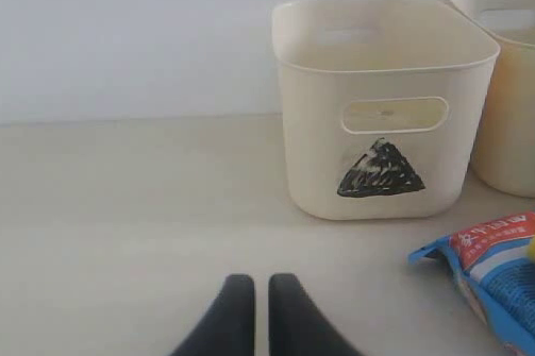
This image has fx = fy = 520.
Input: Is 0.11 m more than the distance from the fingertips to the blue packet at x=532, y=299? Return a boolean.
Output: False
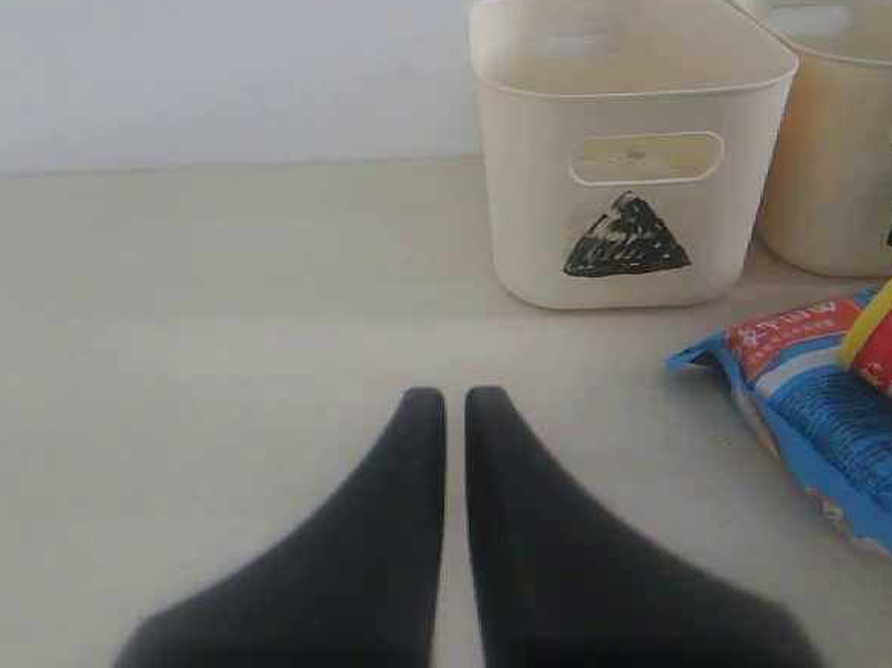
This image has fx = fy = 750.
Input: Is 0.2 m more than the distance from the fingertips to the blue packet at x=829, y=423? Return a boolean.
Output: False
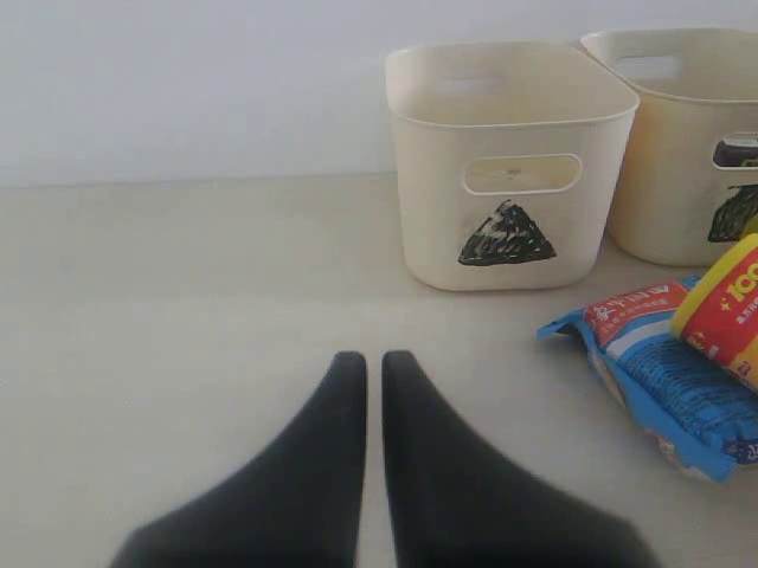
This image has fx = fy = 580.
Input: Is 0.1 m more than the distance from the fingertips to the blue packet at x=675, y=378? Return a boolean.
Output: False
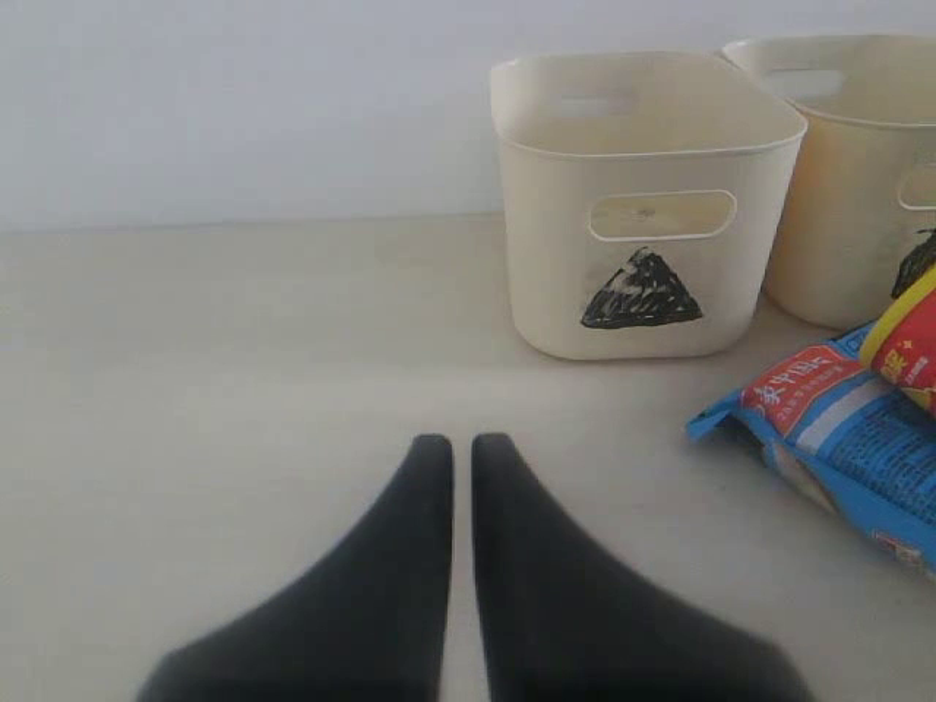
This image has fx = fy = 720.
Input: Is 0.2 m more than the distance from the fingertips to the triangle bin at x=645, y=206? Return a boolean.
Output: False
